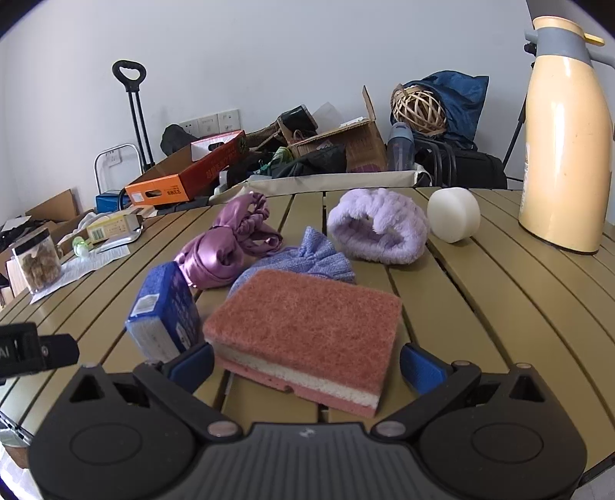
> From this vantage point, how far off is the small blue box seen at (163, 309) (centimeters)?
About 14.7cm.
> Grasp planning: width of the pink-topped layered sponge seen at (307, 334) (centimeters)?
About 6.7cm.
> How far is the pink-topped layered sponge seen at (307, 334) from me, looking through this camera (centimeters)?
About 13.7cm.
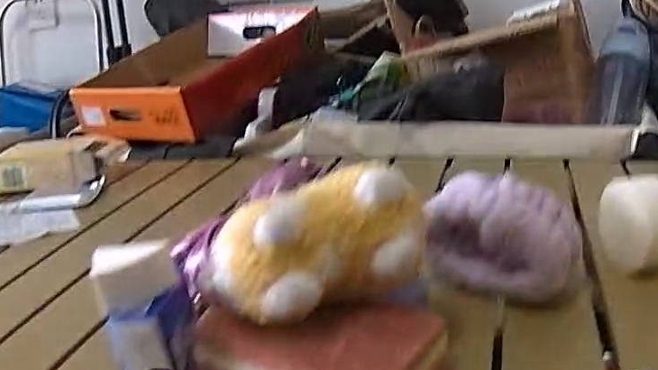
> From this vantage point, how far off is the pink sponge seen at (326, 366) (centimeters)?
About 27.2cm.
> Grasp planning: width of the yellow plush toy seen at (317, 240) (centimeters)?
About 5.4cm.
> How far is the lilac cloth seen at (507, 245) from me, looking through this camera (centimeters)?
About 38.2cm.
